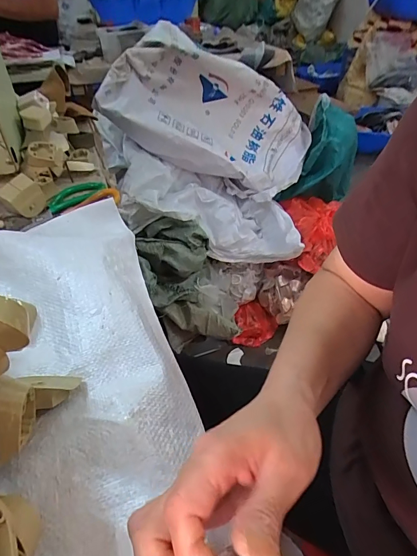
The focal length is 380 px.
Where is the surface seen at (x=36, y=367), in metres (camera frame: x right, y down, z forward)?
(-0.158, 0.082, 0.346)

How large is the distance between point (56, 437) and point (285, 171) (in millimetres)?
1202

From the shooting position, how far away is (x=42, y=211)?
1.860 feet

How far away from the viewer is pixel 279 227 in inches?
45.93

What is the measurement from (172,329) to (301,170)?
73.3 cm

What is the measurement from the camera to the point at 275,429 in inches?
7.88

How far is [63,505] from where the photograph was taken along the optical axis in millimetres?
253

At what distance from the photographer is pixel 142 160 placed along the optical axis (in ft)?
3.587

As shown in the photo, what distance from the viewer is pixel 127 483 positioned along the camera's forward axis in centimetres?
25.6

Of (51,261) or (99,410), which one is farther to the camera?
(51,261)

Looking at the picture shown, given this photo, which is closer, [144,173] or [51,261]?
[51,261]

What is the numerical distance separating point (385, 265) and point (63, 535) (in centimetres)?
29.9

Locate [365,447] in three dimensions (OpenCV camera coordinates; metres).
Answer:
(0.141, 0.152, 0.337)

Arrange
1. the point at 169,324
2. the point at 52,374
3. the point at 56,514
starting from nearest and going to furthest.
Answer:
the point at 56,514, the point at 52,374, the point at 169,324

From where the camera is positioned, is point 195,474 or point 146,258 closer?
point 195,474

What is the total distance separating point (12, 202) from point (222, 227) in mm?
704

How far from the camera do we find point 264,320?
1279 millimetres

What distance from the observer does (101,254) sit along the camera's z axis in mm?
435

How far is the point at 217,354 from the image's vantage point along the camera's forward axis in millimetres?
1253

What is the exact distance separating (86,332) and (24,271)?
0.122 m

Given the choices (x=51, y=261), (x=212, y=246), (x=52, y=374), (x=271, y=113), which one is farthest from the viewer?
(x=271, y=113)

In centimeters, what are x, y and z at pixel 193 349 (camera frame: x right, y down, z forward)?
(-4.7, 23.3, 122.1)

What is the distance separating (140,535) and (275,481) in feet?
0.226
